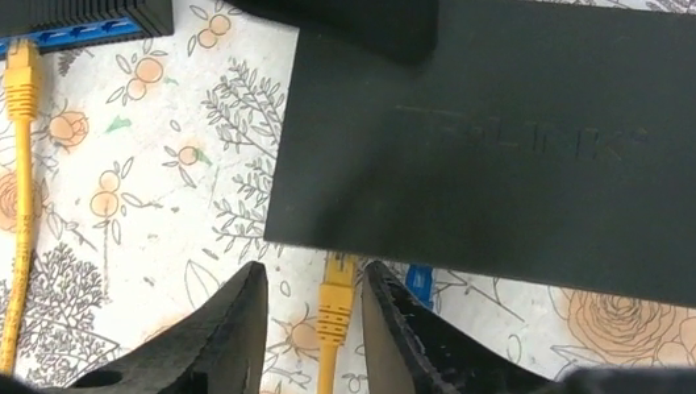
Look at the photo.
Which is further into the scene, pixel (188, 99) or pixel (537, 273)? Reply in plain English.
I think pixel (188, 99).
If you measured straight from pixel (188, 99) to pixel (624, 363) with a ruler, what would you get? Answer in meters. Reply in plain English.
About 0.20 meters, straight-line.
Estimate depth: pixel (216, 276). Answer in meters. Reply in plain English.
The camera is 0.23 meters from pixel (216, 276).
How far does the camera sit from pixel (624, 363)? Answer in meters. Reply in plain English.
Its depth is about 0.21 meters.
